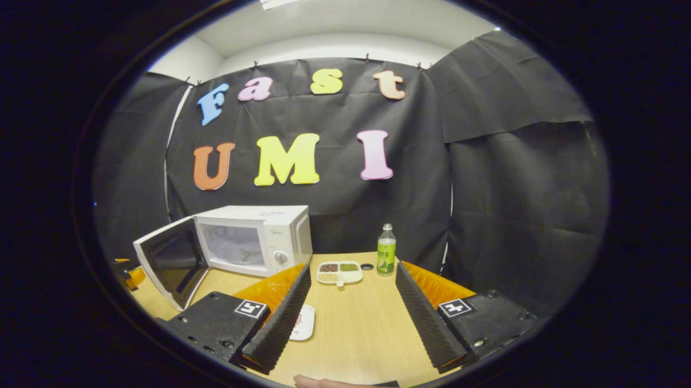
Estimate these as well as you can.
Along the viewing axis, the surface at (437, 233) lies beyond the surface at (262, 315) by 85.2 centimeters.
Along the viewing axis, the surface at (338, 103) lies beyond the surface at (335, 274) by 29.6 centimeters.
Along the viewing axis, the surface at (268, 110) lies beyond the surface at (211, 277) by 37.7 centimeters.
